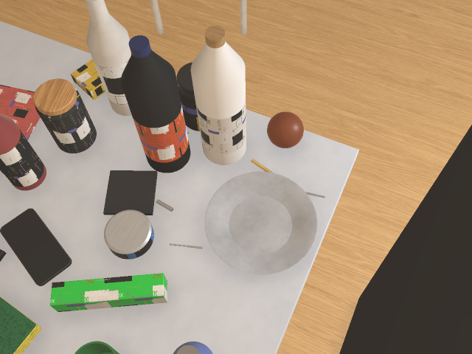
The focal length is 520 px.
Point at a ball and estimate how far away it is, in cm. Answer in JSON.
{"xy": [285, 130], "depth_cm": 97.1}
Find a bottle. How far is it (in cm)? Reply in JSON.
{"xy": [220, 99], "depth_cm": 83.0}
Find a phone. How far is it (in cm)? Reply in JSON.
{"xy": [35, 247], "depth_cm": 93.0}
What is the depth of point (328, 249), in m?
1.824
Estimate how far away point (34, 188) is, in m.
0.998
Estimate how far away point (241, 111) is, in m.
0.891
